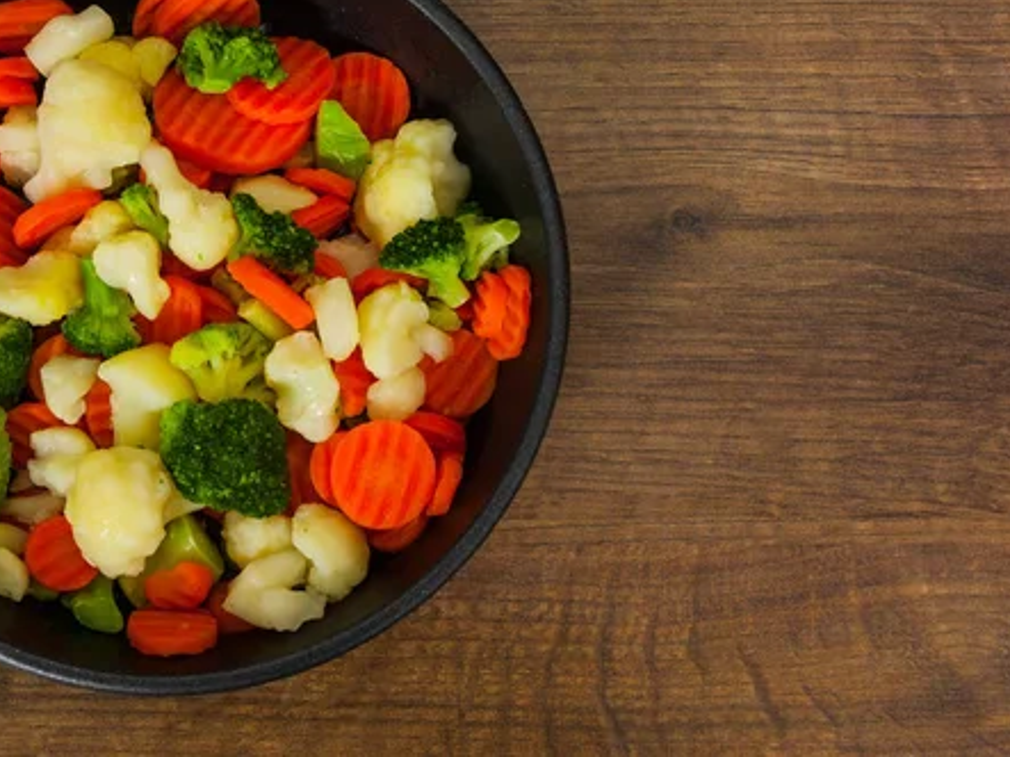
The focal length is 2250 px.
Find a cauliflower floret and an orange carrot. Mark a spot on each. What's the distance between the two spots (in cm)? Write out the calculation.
Cauliflower floret: pixel (87, 128), depth ≈ 67.8 cm
Orange carrot: pixel (290, 90), depth ≈ 69.9 cm
Offset across the image ≈ 6.2 cm
Depth offset = 69.9 − 67.8 = 2.1 cm
Straight-line distance = √(offset across the image² + depth offset²) = √(6.2² + 2.1²) = 6.5 cm
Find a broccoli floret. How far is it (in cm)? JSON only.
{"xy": [226, 454], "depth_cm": 66.1}
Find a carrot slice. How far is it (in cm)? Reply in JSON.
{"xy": [220, 131], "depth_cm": 69.6}
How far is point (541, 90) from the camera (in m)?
0.760
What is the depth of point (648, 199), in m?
0.758
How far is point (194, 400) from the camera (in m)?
0.681
